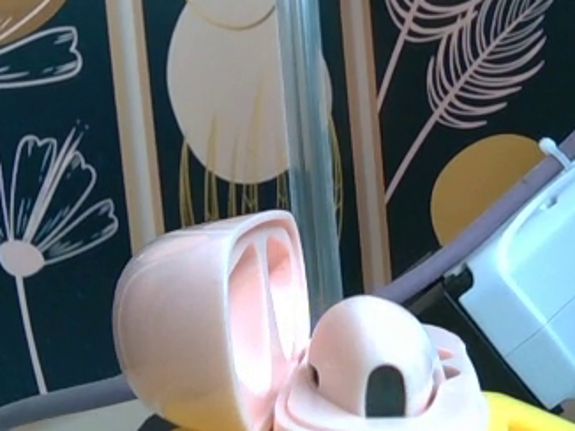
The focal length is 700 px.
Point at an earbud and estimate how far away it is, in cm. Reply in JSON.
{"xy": [373, 362], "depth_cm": 6.3}
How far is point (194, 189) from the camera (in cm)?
76.9
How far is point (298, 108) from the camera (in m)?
0.899
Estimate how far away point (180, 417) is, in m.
0.069
